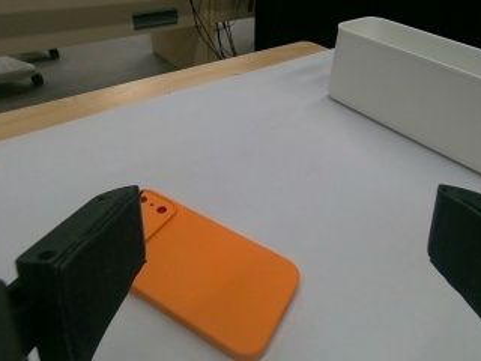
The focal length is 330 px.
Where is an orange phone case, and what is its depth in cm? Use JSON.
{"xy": [215, 280], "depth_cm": 21.6}
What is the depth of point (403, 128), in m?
0.387
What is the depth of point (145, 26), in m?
1.403
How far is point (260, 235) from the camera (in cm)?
26.3
